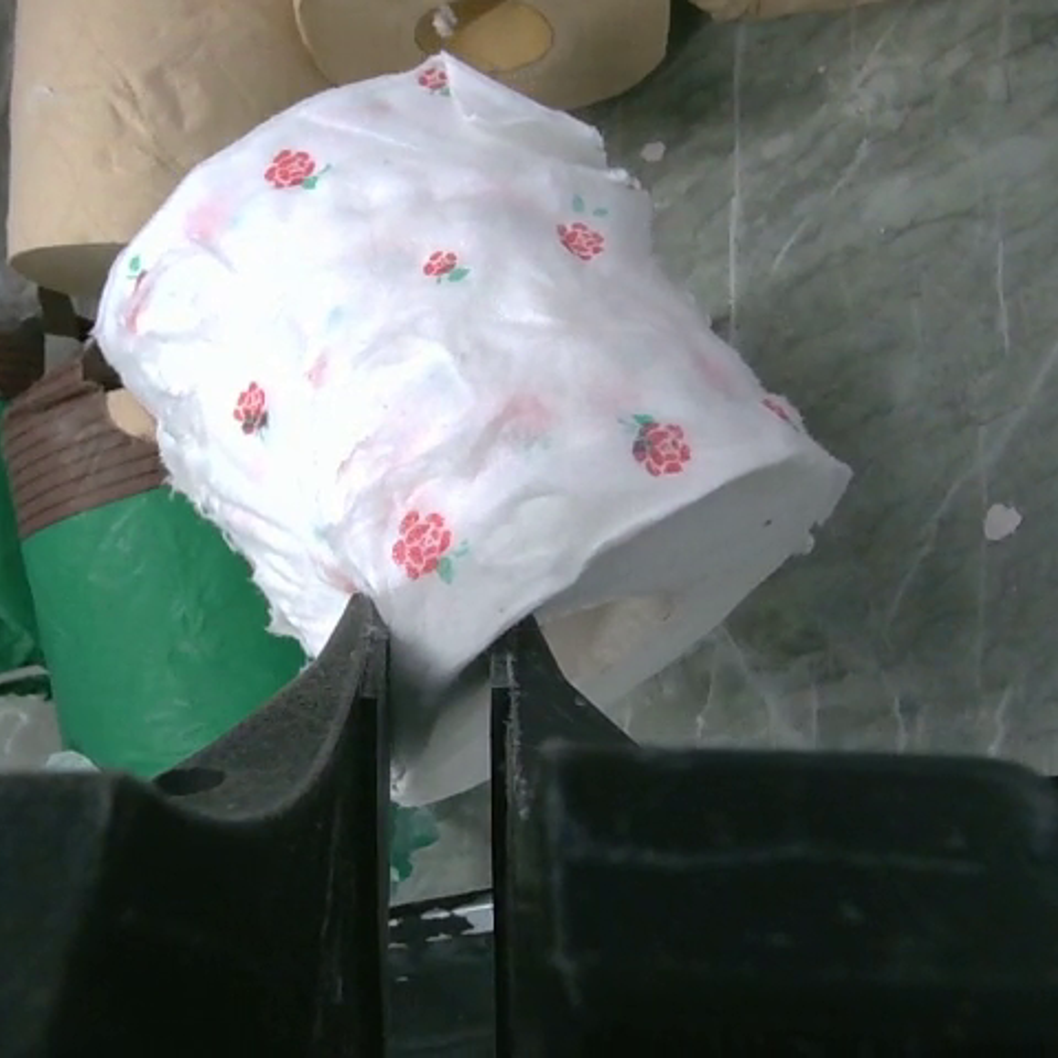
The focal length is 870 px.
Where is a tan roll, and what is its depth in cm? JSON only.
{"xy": [571, 54], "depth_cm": 26.1}
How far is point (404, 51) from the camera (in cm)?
25.5
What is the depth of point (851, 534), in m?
0.265
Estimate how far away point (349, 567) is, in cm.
13.7
